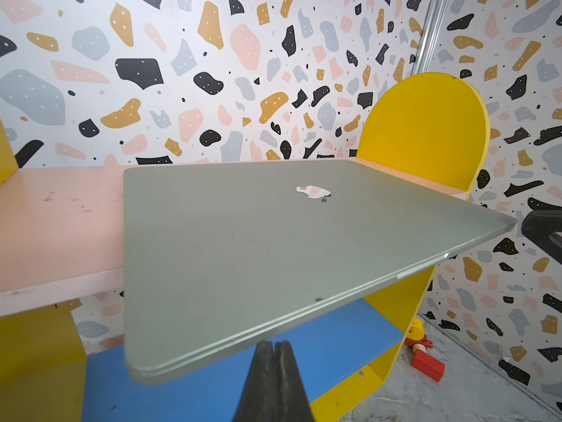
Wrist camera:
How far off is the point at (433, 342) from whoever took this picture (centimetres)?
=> The point at (433, 342) sits about 59.8cm away.
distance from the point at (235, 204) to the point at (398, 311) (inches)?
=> Approximately 15.7in.
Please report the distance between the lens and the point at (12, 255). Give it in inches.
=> I'd estimate 4.8in.
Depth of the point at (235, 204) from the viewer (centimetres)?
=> Estimated at 17.9cm.
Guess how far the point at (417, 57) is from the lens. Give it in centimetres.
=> Roughly 63.0cm.
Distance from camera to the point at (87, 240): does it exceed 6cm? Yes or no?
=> yes
